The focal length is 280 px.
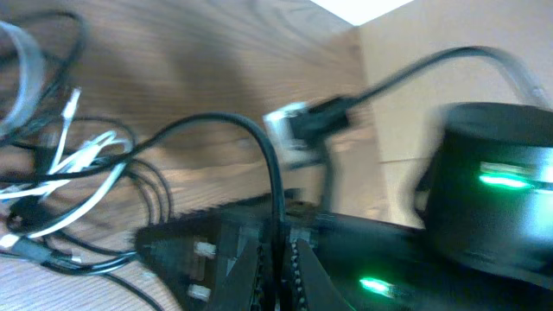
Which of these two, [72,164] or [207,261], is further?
[72,164]

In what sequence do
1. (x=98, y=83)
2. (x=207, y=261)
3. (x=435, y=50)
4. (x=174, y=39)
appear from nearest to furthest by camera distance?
(x=207, y=261), (x=98, y=83), (x=174, y=39), (x=435, y=50)

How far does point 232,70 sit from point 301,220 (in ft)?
1.044

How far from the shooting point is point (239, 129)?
40.3cm

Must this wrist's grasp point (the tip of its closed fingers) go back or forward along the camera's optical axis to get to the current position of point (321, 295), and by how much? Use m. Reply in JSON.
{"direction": "back", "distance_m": 0.035}

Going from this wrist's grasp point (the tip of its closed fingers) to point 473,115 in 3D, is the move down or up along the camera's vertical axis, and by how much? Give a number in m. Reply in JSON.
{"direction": "up", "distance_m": 0.052}

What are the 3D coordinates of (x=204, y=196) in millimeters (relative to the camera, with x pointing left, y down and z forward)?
(91, 50, 344)

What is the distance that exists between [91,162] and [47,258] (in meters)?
0.084

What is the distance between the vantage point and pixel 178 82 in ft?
1.103

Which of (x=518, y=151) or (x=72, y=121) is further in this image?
(x=72, y=121)

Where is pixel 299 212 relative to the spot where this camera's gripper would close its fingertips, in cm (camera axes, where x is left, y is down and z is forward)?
(-1.3, -0.2, 6.3)

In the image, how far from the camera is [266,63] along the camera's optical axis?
467 mm

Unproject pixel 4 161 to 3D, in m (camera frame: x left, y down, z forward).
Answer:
(0.209, 0.005, 0.212)

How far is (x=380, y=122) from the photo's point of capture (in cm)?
80.0

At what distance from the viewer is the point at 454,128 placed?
116mm

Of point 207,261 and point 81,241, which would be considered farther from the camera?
point 81,241

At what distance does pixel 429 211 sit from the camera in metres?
0.127

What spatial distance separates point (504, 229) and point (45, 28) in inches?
13.66

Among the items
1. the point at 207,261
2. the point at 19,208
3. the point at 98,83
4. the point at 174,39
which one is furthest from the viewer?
the point at 174,39

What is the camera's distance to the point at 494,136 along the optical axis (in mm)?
105

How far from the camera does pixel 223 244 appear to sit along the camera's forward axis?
124mm

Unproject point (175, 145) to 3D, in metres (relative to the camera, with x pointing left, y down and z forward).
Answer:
(0.118, -0.012, 0.323)

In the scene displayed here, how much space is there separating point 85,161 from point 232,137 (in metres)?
0.181

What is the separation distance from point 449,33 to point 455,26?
0.059ft

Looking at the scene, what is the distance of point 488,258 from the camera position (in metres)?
0.107

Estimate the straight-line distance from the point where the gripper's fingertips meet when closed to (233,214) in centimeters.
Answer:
3.7

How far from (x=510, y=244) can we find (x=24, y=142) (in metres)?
0.315
